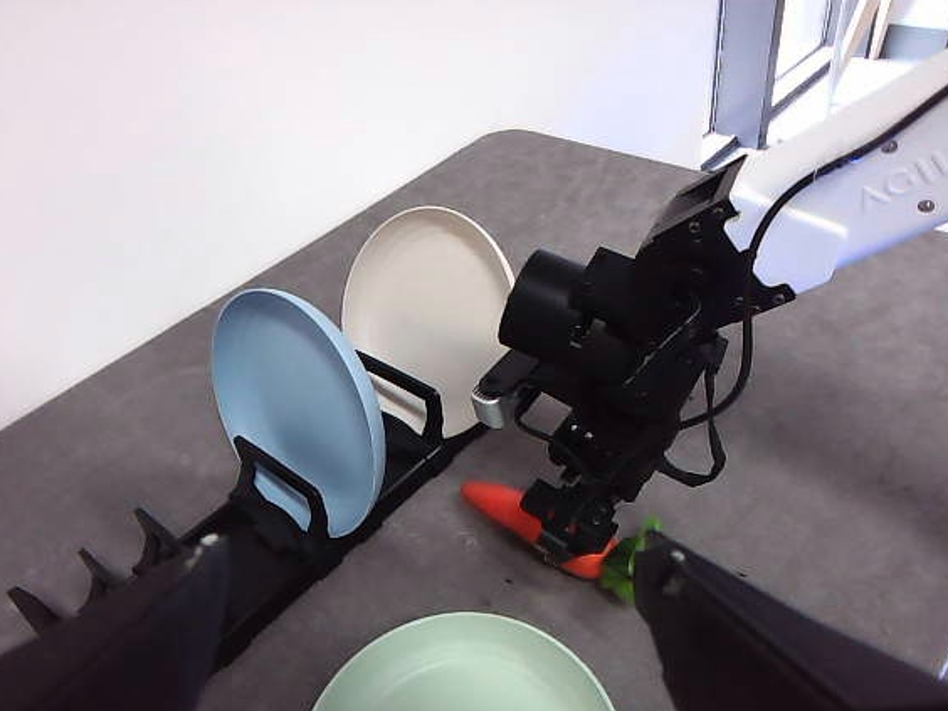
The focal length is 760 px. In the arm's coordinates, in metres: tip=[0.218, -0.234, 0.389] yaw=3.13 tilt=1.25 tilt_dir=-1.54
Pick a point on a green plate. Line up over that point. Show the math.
Green plate: at (463, 710)
Spot straight below the gripper: below the picture
Error right in the picture ≈ -0.031 m
Error up in the picture ≈ 0.176 m
Picture right, in the arm's axes = (cos(yaw), sin(yaw)) = (cos(3.13), sin(3.13)) = (-1.000, 0.012)
Picture up, in the arm's axes = (-sin(yaw), cos(yaw)) = (-0.012, -1.000)
Move = error right * picture right + error up * picture up = -0.031 * (-1.000, 0.012) + 0.176 * (-0.012, -1.000) = (0.029, -0.176) m
Target = tip + move = (0.218, -0.234) + (0.029, -0.176) = (0.247, -0.410) m
Distance to move = sqrt(0.029^2 + (-0.176)^2) = 0.178 m
Lined up already (within 0.02 m)? 0.178 >= 0.02, so no
